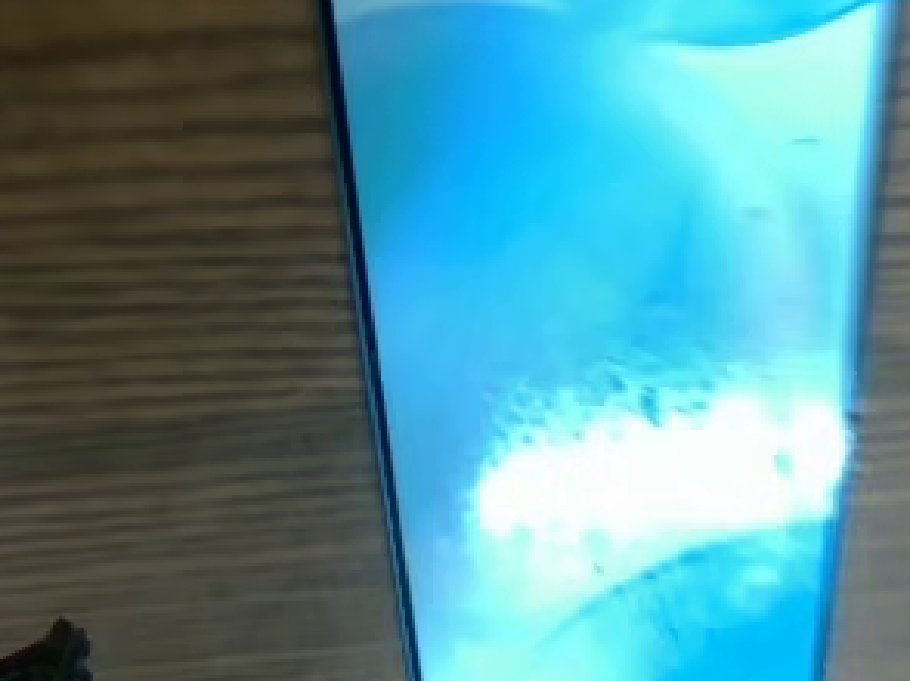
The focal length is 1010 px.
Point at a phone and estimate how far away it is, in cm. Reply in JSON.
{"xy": [611, 20], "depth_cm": 12.7}
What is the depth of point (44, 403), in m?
0.158
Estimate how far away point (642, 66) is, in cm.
13.0
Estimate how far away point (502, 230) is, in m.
0.138
